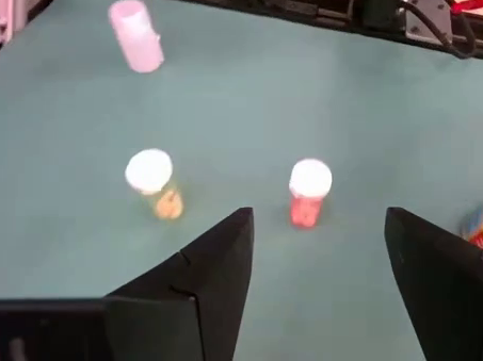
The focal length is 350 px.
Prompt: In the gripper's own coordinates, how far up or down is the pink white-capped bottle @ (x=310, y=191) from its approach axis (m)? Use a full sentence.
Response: The TCP, moving up or down in gripper coordinates to center on the pink white-capped bottle @ (x=310, y=191), needs to go 0.034 m down.

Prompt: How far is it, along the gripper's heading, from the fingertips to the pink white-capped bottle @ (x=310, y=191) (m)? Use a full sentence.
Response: The forward offset of the pink white-capped bottle @ (x=310, y=191) from the gripper's fingertips along the approach axis is 0.104 m.

